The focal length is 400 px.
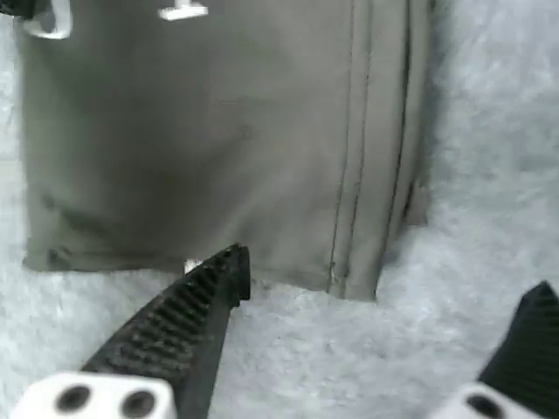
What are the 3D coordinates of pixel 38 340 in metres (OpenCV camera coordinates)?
(-0.129, 0.075, 0.218)

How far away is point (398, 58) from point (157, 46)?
0.332ft

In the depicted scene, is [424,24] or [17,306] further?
[17,306]

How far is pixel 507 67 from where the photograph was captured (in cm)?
14.9

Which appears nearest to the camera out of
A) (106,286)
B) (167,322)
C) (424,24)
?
(167,322)

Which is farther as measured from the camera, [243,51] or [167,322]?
[243,51]

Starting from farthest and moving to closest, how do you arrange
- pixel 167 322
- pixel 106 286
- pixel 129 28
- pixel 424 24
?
1. pixel 106 286
2. pixel 129 28
3. pixel 424 24
4. pixel 167 322

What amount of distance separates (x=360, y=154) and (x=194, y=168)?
0.075 m

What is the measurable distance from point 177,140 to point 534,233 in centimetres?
15.6

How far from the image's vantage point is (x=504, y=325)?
17.0cm

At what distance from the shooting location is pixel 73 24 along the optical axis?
0.580 feet

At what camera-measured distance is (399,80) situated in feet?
0.515

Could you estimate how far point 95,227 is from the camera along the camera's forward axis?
0.198 m

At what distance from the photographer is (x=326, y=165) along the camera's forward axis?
6.67 inches

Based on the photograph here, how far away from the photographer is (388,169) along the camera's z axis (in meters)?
0.165

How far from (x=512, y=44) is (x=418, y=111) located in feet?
0.131

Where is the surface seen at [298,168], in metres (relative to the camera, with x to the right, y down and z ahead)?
(0.010, -0.015, 0.172)

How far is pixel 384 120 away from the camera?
16.1cm

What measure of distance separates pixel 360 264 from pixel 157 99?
0.117 meters

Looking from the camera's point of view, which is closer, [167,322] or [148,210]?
[167,322]

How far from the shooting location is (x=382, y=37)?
155mm

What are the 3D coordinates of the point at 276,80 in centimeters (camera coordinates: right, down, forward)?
(0.1, -5.2, 16.6)
